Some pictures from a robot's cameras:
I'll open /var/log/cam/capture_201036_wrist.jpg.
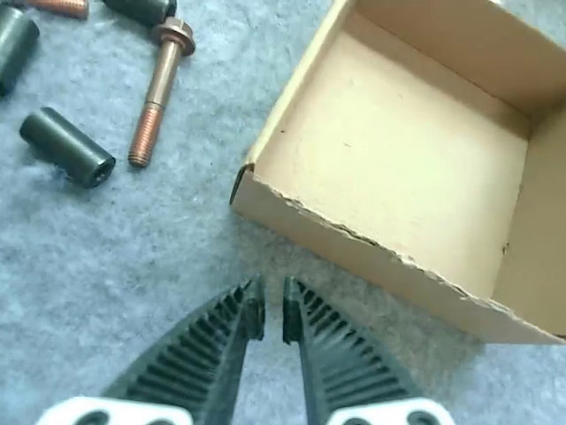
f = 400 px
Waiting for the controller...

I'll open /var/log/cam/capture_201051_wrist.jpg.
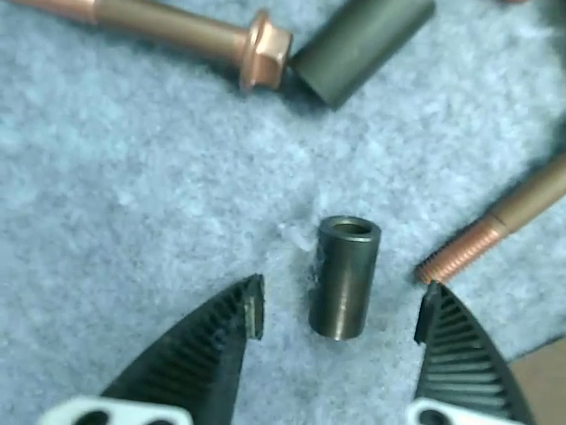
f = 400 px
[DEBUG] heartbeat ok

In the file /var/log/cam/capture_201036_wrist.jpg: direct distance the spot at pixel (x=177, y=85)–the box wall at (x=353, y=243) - 121 mm
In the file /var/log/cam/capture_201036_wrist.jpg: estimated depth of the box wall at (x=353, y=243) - 158 mm
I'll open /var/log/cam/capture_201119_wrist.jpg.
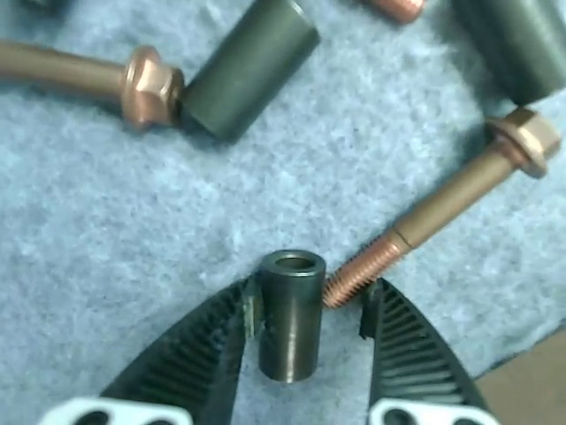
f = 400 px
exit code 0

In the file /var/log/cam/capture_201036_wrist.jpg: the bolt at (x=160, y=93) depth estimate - 190 mm
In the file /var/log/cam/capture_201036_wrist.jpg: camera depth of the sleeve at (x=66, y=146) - 164 mm
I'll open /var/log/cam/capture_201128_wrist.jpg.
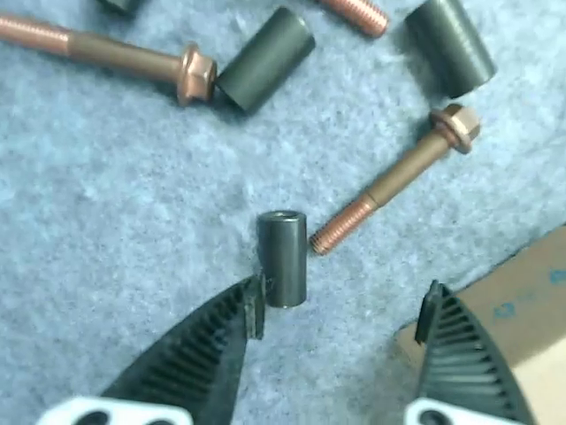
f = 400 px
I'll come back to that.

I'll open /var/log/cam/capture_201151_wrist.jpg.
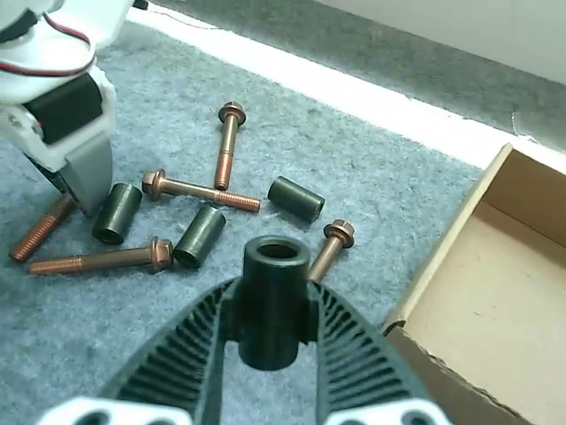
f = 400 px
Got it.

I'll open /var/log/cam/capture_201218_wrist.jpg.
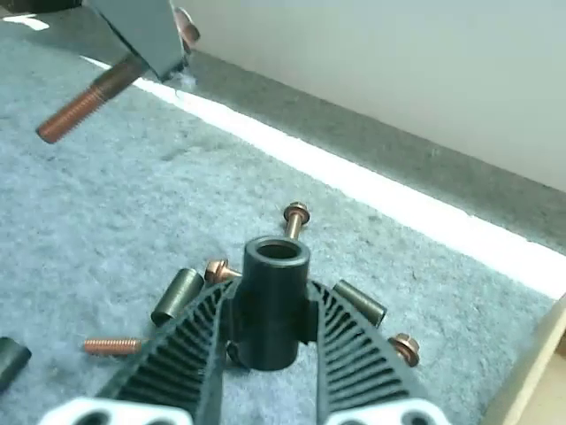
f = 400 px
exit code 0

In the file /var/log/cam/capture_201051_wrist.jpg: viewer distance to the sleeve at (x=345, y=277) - 112 mm
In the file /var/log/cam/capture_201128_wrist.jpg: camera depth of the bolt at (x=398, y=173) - 152 mm
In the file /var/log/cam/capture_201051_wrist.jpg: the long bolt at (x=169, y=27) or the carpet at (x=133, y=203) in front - The long bolt
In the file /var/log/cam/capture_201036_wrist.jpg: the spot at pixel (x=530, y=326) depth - 161 mm
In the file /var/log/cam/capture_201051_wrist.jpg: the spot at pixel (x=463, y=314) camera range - 104 mm
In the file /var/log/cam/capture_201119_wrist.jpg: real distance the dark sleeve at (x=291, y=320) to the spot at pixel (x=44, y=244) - 73 mm
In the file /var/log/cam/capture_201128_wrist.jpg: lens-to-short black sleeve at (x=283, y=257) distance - 147 mm
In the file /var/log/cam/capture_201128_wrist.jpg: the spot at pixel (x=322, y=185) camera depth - 156 mm
